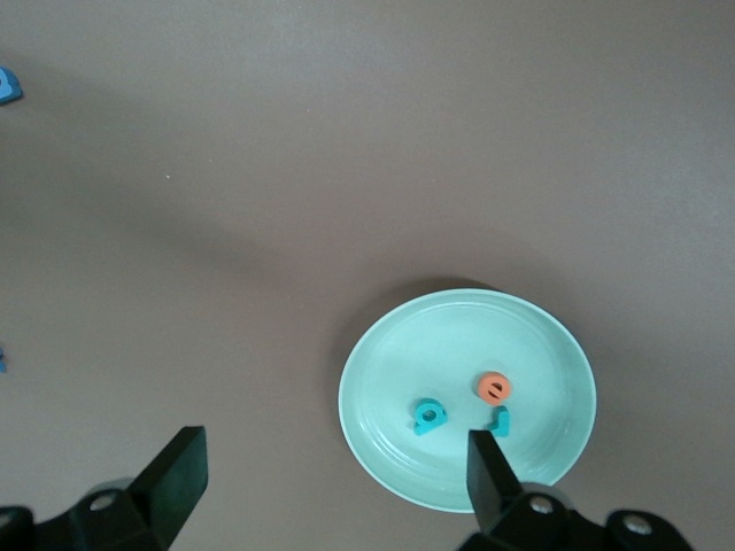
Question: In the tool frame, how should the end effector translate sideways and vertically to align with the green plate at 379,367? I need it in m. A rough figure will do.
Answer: right: 0.02 metres, down: 0.04 metres

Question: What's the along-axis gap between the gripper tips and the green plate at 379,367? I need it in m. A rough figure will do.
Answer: approximately 0.20 metres

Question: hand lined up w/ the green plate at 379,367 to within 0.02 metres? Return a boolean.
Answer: false

